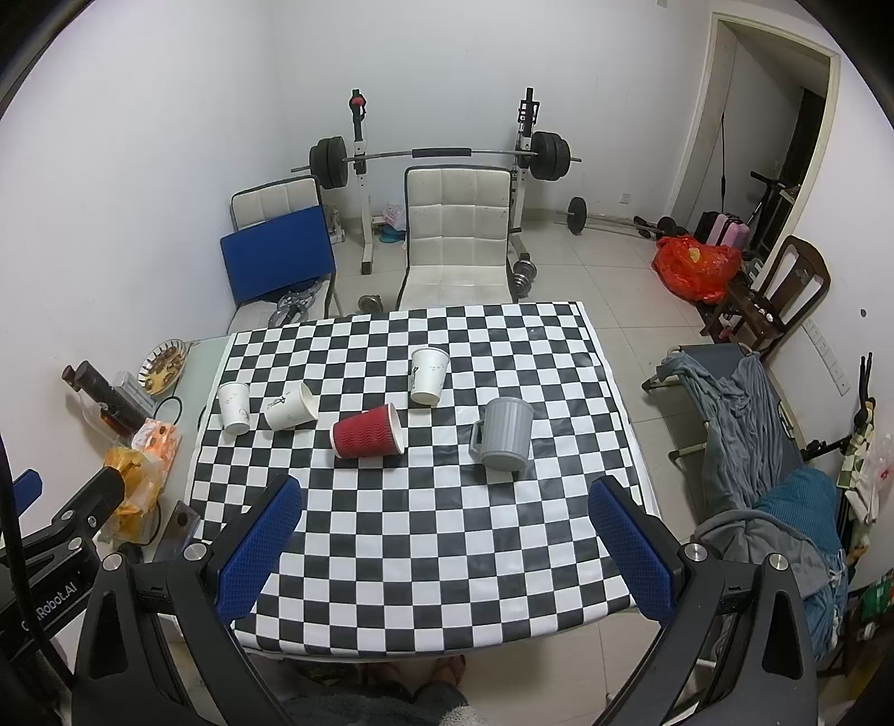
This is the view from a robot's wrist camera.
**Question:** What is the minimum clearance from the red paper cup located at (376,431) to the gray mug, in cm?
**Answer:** 11.4

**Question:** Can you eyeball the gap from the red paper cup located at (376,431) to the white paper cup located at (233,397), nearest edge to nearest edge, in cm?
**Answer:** 18.5

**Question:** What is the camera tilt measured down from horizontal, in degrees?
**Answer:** 52

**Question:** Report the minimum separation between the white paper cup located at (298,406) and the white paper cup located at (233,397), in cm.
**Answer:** 4.2

